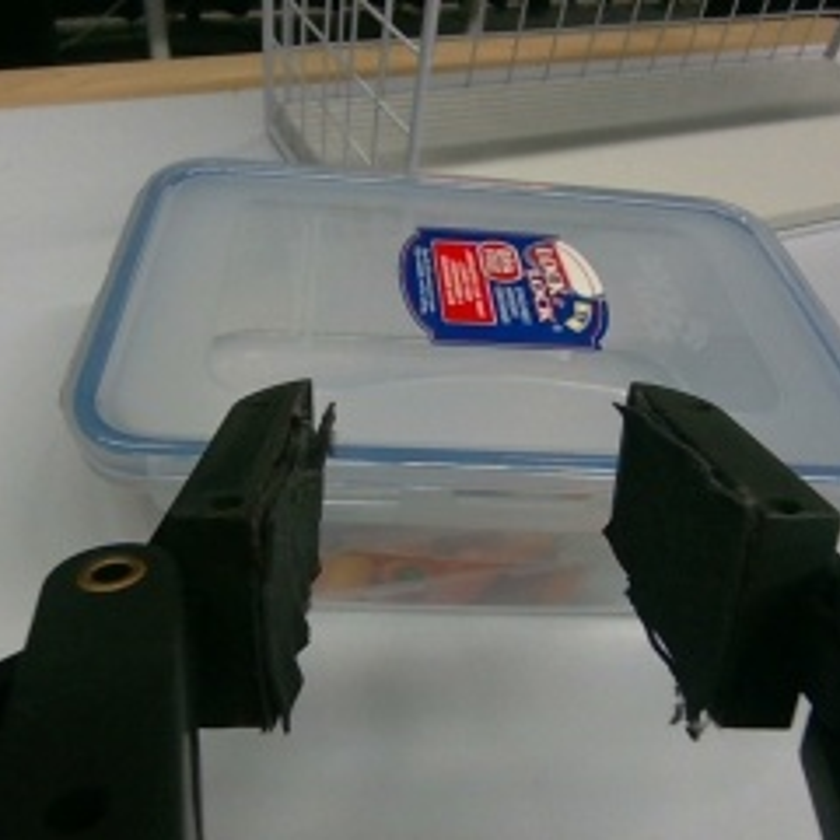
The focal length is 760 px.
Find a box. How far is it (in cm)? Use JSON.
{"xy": [481, 351], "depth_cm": 18.4}
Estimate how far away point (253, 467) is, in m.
0.081
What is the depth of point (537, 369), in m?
0.182
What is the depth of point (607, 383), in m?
0.183
